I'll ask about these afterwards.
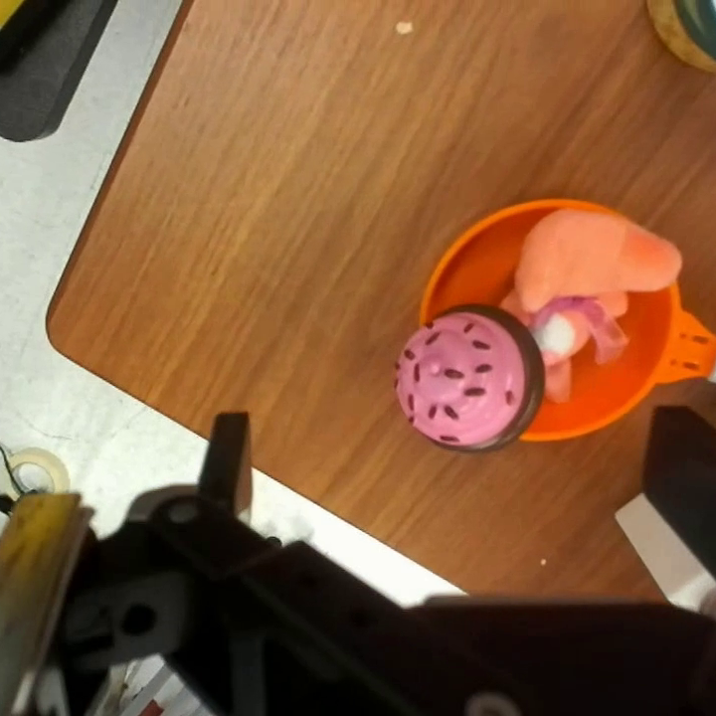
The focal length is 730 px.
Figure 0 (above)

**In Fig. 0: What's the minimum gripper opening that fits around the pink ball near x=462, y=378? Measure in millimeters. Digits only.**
47

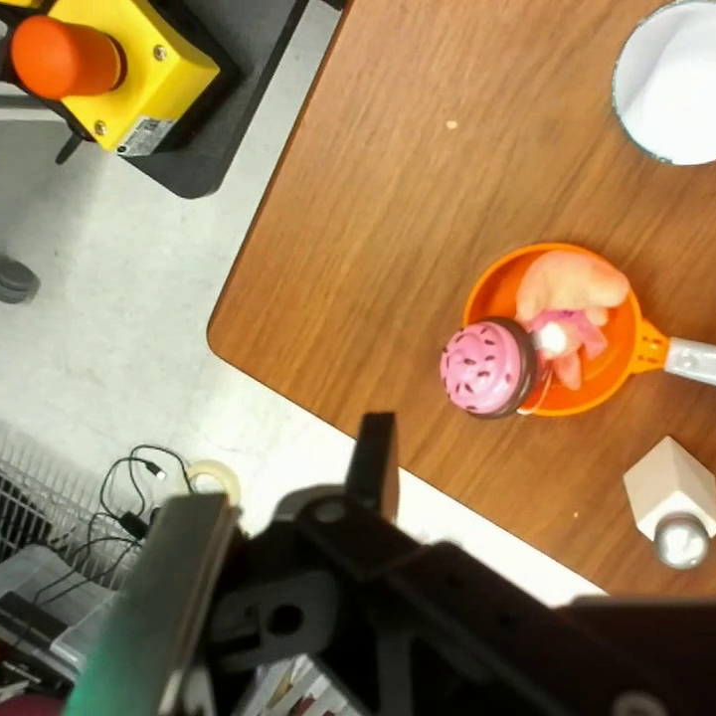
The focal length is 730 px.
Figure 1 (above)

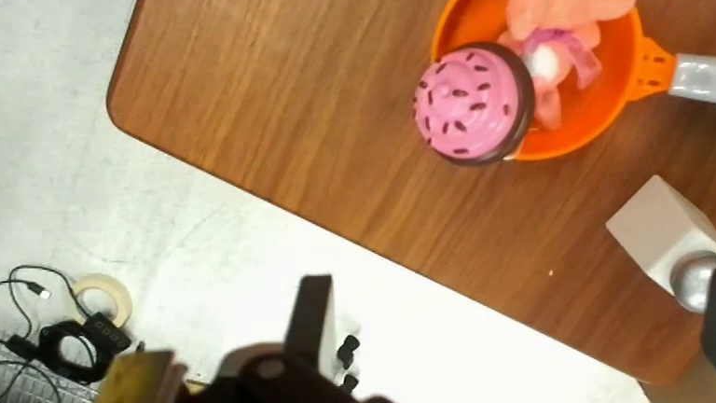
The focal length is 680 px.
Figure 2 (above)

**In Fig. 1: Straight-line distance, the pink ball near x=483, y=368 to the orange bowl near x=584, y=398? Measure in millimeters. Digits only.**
71

